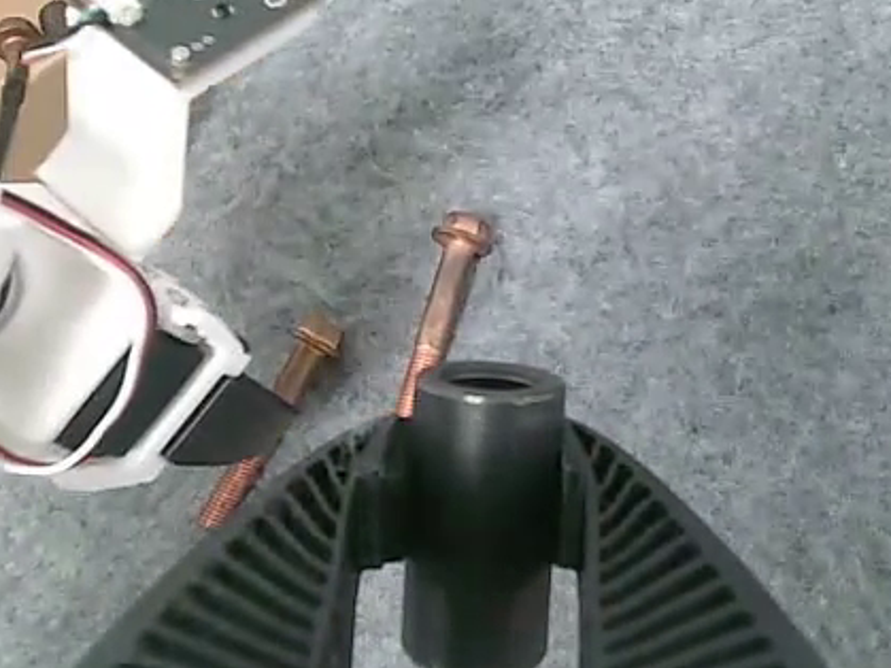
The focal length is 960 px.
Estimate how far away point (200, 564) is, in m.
0.10
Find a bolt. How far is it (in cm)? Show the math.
Location: (464, 237)
Edge pixels: (401, 385), (472, 216)
Size in pixels = sqrt((472 - 401)**2 + (385 - 216)**2) = 183 px
True size ~ 6.0 cm
Depth = focal length * true size / size in pixels = 960 * 6.0 / 183 = 31.5 cm
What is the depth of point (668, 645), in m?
0.09
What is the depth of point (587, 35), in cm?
35.2
